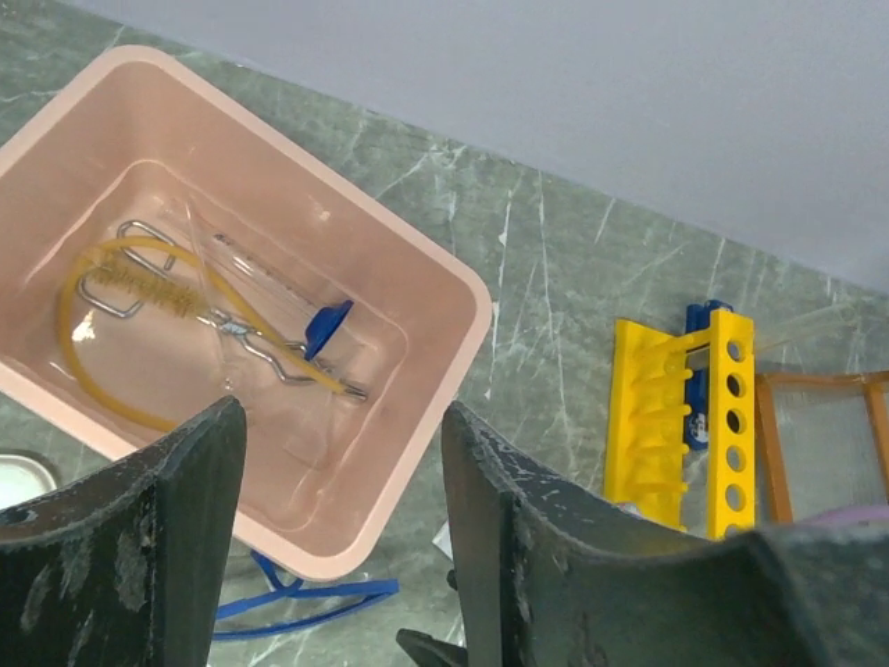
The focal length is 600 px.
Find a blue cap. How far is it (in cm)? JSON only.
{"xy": [331, 316], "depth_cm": 46.3}
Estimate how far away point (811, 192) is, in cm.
59.5
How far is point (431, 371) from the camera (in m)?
0.398
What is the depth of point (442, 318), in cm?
42.3
